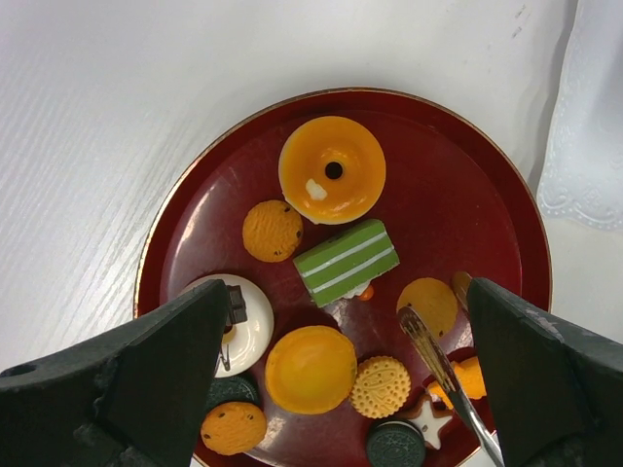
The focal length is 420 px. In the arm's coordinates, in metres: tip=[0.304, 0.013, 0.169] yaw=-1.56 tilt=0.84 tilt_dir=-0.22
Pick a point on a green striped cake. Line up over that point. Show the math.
Green striped cake: pixel (338, 267)
Where the gripper would land: (298, 246)
Error right in the picture: about 0.024 m
Error up in the picture: about -0.012 m
Picture right, in the arm's axes = (cos(yaw), sin(yaw)) = (cos(-1.56), sin(-1.56)) = (0.011, -1.000)
Picture up, in the arm's axes = (-sin(yaw), cos(yaw)) = (1.000, 0.011)
Move = error right * picture right + error up * picture up = 0.024 * (0.011, -1.000) + (-0.012) * (1.000, 0.011) = (-0.012, -0.024) m
Target = tip + move = (0.304, 0.013) + (-0.012, -0.024) = (0.292, -0.011) m
Length of the move = sqrt((-0.012)^2 + (-0.024)^2) = 0.027 m
Lined up before the move (within 0.02 m)? 0.027 >= 0.02, so no
